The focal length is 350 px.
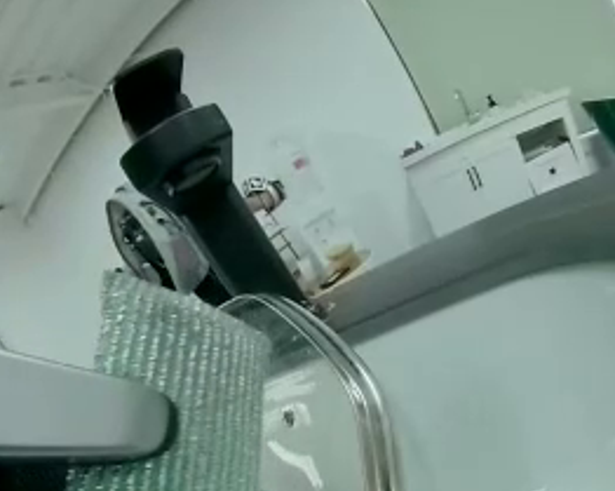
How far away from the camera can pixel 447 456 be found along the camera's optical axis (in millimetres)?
161

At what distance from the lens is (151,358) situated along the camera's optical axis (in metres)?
0.126

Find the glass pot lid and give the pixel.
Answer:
[360,426]

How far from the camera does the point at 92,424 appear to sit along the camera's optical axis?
0.092 m

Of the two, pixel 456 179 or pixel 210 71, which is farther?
pixel 210 71

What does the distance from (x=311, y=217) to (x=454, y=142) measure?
1016 mm

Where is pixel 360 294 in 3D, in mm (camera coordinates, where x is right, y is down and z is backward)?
(34, 32, -234)

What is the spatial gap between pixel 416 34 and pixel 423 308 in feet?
8.726

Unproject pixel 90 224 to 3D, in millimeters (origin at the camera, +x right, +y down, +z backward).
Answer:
(-2070, -294, -3405)

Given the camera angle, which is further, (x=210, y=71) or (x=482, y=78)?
(x=210, y=71)

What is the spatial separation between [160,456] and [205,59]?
122.55 inches

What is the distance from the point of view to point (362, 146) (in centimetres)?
253.4

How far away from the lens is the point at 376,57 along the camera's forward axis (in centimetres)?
240.0

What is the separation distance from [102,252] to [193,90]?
1.707 m

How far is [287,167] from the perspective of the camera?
245.9cm

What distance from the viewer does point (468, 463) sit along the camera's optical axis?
0.506 ft

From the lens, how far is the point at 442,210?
6.644ft

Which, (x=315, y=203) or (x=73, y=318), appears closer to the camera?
(x=315, y=203)
